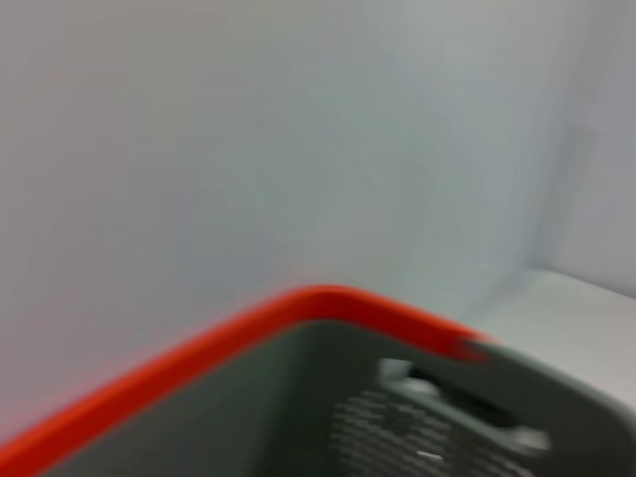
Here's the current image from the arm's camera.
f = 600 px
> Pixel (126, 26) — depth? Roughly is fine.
Close to 10 inches.
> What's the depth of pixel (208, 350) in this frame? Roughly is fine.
I'd estimate 14 inches.
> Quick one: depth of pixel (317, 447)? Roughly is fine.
Maybe 19 inches.
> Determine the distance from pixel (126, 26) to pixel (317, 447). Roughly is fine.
Roughly 14 inches in a straight line.
